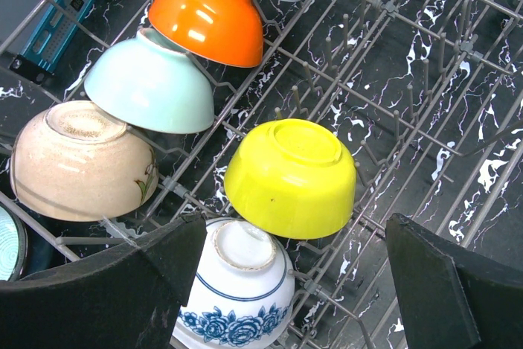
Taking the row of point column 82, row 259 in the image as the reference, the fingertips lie above it.
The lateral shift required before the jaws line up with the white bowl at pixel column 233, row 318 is 0.04 m left.
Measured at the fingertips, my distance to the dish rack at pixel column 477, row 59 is 0.30 m.
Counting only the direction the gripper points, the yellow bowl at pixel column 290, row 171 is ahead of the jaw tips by 0.07 m.
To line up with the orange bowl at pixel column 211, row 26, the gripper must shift left.
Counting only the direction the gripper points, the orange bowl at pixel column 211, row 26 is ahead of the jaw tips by 0.22 m.
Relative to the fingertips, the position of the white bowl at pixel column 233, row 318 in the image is lower.
